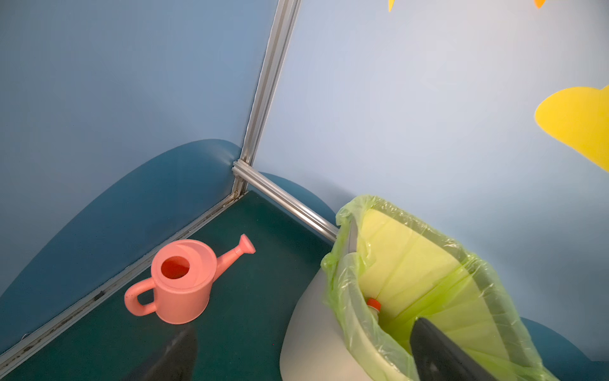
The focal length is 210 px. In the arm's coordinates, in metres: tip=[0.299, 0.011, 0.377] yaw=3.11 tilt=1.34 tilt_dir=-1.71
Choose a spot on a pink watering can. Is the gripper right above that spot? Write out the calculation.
Pink watering can: at (187, 267)
Spot straight below the gripper: below the image
Gap right in the image ≈ -0.082 m
Gap up in the image ≈ 0.174 m
Image right, in the arm's axes = (cos(yaw), sin(yaw)) = (cos(3.11), sin(3.11)) = (-1.000, 0.032)
Image up, in the arm's axes = (-sin(yaw), cos(yaw)) = (-0.032, -1.000)
Move = gap right · image right + gap up · image up = -0.082 · (-1.000, 0.032) + 0.174 · (-0.032, -1.000) = (0.076, -0.177) m
Goal = tip + move = (0.299, 0.011) + (0.076, -0.177) = (0.375, -0.166) m
Distance to move = √(0.076² + (-0.177)²) = 0.193 m
Lined up (within 0.02 m)? 0.193 ≥ 0.02, so no
